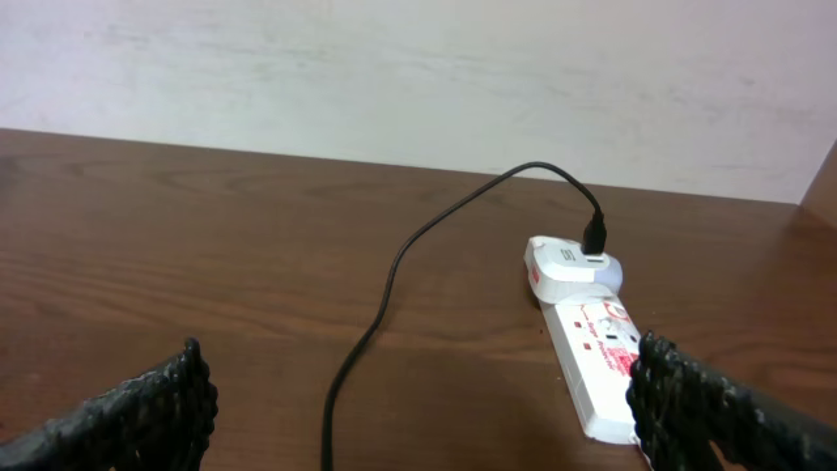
In a selfie-style mirrored version of this photo, is the white adapter on the right side?
No

Seen from the wrist camera, if the arm fetches the white adapter and brings it back to the gripper's starting point, is the trip out a move to the left?
No

Which of left or right would make the claim 'the black plug isn't on the gripper's ___' a lie, judging by the camera view?
Right

